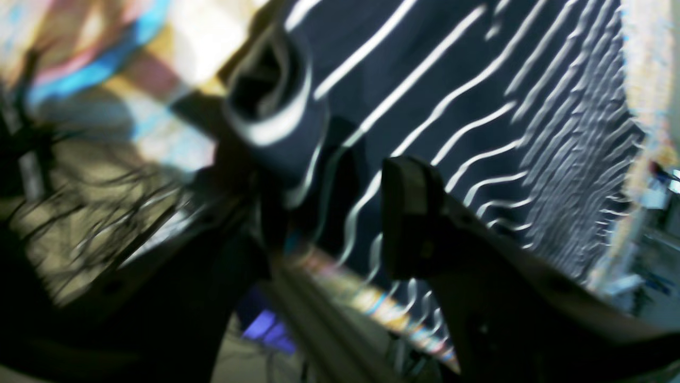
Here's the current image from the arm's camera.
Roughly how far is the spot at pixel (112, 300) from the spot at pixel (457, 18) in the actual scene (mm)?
165 mm.
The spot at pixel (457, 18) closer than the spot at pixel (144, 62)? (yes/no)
No.
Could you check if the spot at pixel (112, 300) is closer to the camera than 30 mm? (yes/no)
No.
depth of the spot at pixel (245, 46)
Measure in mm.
93 mm.
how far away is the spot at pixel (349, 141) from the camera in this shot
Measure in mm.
127 mm.
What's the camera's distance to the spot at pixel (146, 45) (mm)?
84 mm.
